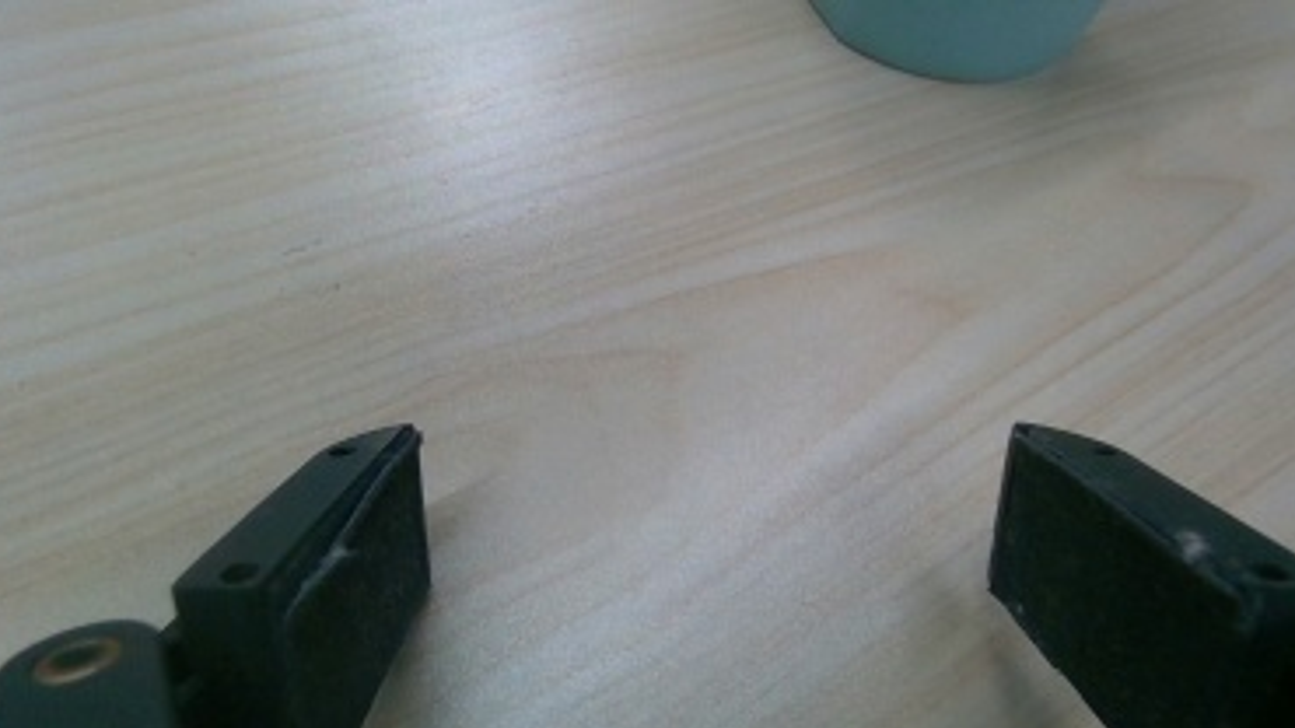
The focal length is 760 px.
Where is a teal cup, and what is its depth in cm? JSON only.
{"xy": [950, 40], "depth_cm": 16.1}
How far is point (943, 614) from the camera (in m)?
0.107
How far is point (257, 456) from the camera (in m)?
0.110
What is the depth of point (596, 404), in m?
0.120
